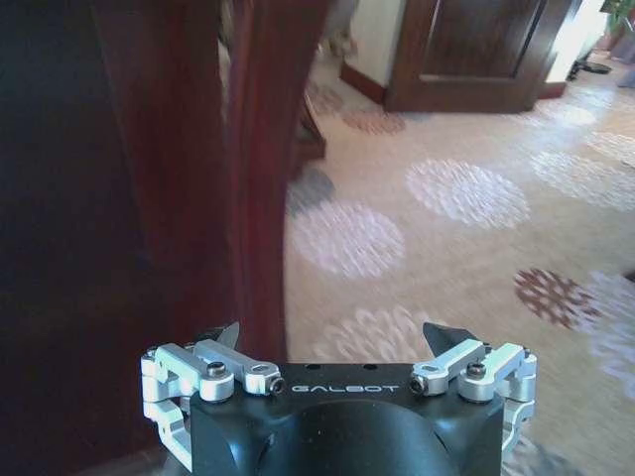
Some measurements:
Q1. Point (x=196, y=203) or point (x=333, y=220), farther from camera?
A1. point (x=333, y=220)

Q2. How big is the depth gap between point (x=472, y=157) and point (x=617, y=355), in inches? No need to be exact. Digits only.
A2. 28

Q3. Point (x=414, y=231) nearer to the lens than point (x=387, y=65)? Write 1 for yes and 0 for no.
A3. 1

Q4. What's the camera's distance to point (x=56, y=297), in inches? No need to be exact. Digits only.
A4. 28

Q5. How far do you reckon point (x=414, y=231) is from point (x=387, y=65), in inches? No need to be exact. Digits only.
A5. 41

